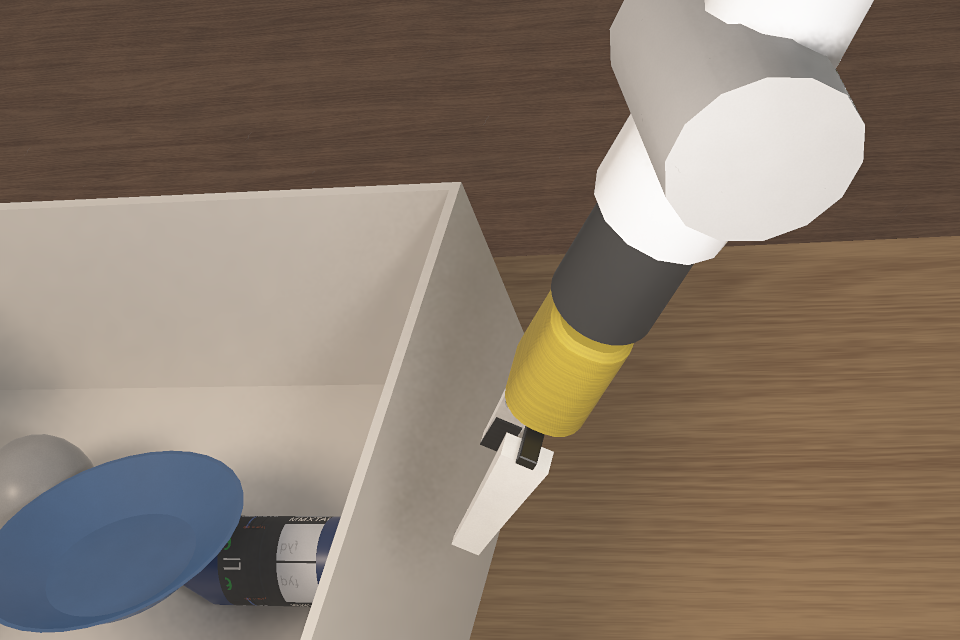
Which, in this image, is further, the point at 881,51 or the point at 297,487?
the point at 881,51

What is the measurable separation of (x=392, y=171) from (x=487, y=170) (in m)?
0.12

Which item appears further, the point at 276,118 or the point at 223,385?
the point at 276,118

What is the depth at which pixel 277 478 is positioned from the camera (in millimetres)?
1538

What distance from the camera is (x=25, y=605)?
142.3 centimetres

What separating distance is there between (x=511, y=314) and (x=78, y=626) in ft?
1.03

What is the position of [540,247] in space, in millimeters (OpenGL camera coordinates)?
(69, 83, -2868)

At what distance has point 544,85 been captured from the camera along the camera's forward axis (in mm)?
3061

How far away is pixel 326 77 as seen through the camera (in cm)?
319.7

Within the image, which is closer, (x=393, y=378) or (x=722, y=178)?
(x=722, y=178)

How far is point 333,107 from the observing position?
315.2 cm

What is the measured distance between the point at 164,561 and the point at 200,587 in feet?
0.10

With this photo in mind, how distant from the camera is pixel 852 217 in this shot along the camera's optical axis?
2755mm

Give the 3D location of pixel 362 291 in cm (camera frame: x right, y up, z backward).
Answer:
(-7.0, 1.7, -150.2)

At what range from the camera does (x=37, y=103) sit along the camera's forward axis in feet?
10.96

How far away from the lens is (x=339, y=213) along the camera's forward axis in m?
1.45

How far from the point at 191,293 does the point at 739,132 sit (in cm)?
66.9

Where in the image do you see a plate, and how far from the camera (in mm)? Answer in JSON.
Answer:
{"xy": [115, 540], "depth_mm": 1465}
